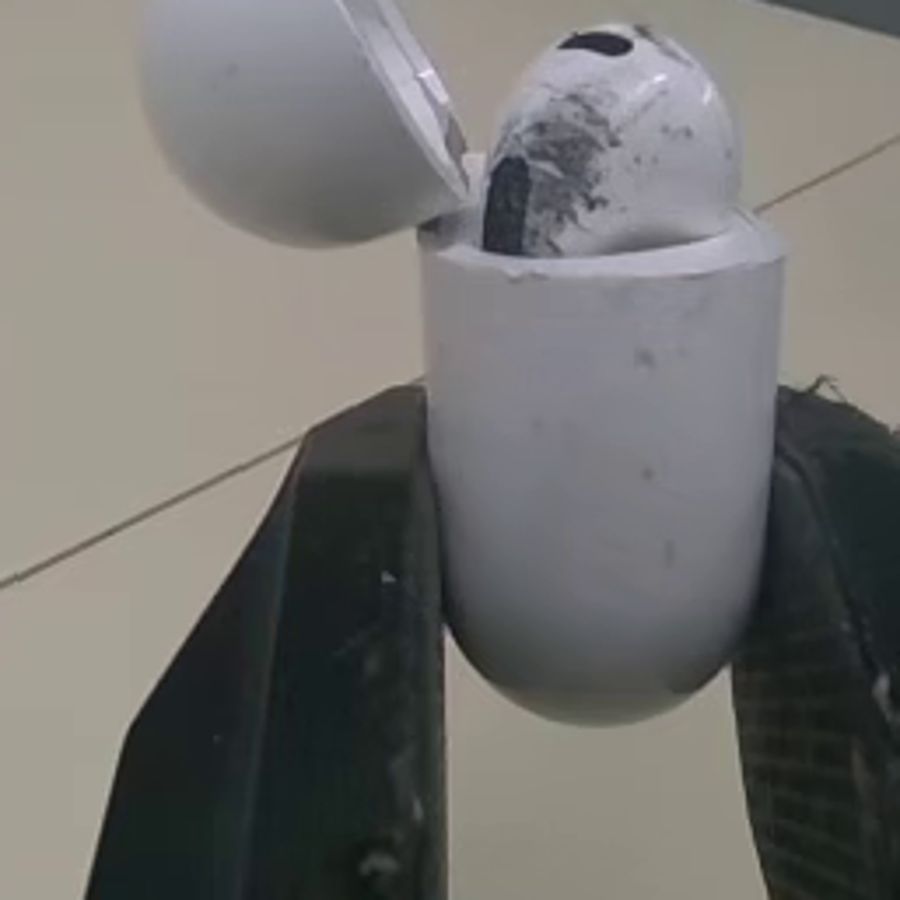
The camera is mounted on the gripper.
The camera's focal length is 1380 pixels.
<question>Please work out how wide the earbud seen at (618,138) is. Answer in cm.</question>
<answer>1.3 cm</answer>
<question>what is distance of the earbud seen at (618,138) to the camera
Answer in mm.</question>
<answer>72 mm</answer>
